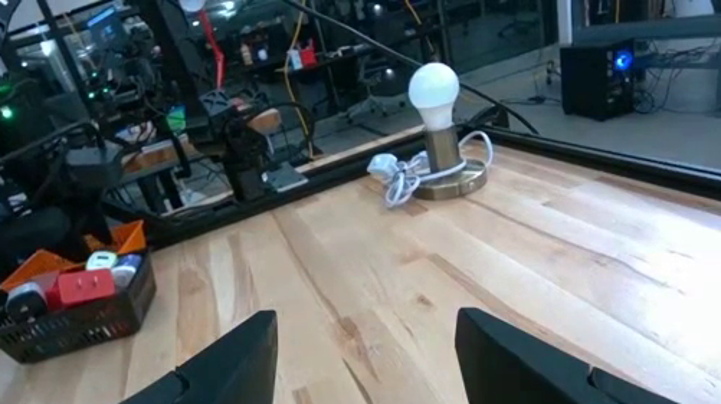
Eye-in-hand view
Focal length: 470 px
A gripper closing on the white bulb at (x=436, y=84) needs an opening of about 6 centimetres.
The white bulb at (x=436, y=84) appears at a camera distance of 57 centimetres.
